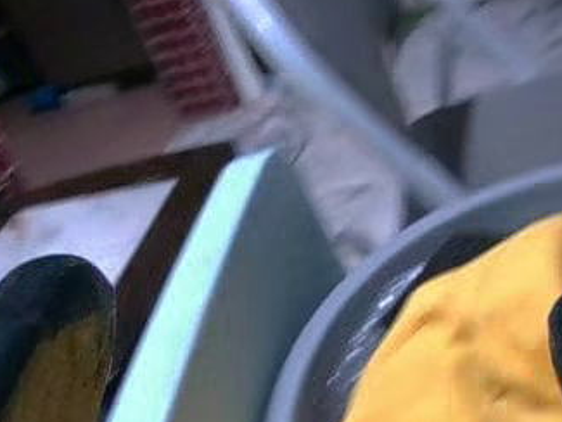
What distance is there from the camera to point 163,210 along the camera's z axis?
883 mm

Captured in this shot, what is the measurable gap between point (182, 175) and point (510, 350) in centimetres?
73.7

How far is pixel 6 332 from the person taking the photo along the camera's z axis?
7.4 cm

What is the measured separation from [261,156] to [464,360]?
21.1 centimetres

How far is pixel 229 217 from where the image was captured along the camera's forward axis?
380mm

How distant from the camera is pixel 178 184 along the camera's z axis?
923 mm

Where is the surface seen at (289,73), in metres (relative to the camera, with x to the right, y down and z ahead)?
(0.005, -0.094, 0.487)

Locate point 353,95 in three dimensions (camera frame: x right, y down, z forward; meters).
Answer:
(0.049, -0.078, 0.484)

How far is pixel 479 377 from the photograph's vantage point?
0.806 feet

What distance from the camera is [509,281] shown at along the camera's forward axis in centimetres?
26.2

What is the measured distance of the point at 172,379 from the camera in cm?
28.8

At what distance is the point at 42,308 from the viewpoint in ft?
0.262

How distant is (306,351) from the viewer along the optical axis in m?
0.359

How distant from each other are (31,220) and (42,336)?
974 millimetres

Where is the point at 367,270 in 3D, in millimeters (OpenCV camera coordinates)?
(48, 34, 393)

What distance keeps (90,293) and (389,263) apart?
1.027ft
